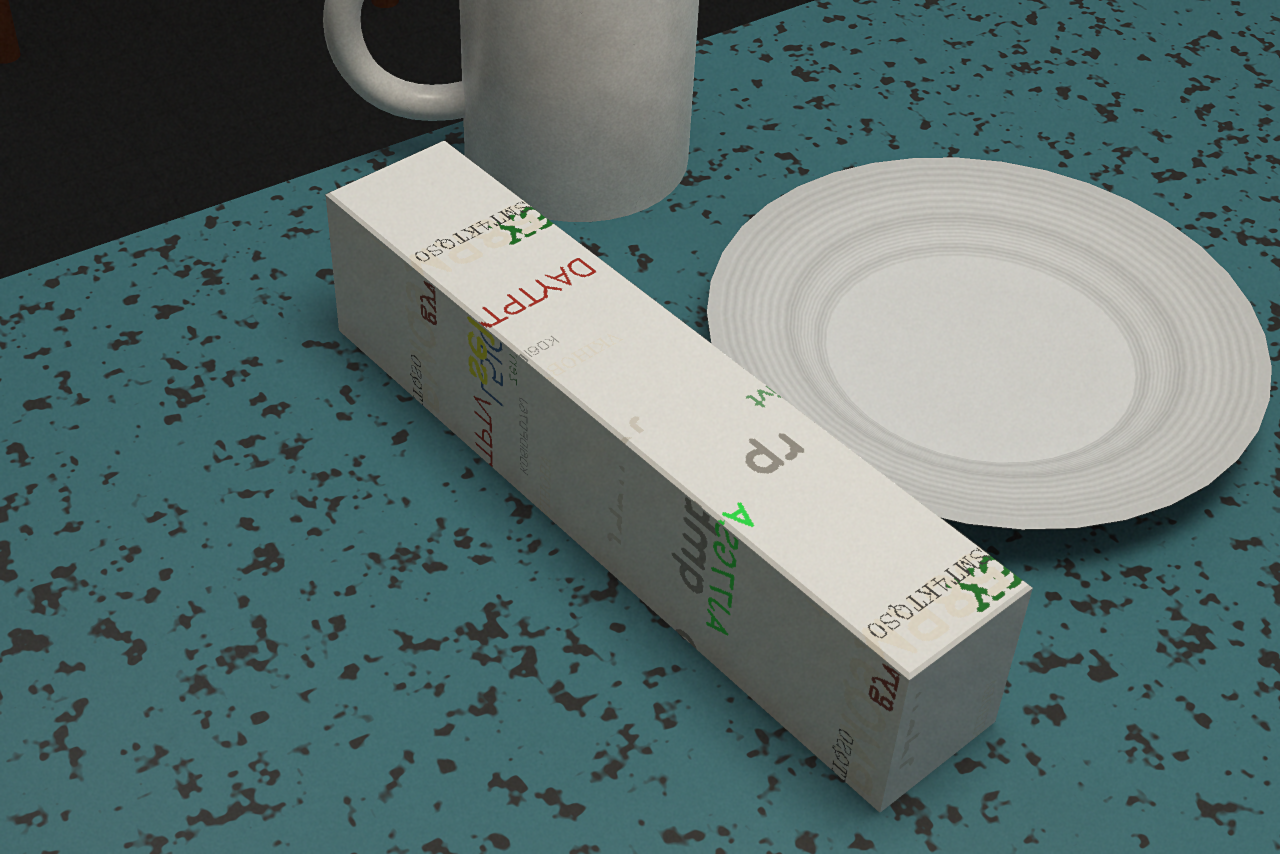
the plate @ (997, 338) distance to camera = 48 centimetres
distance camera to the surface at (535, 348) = 41 centimetres
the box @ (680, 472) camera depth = 39 centimetres
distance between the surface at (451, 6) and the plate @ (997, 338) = 153 centimetres
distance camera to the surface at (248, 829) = 37 centimetres
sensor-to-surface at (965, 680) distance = 37 centimetres
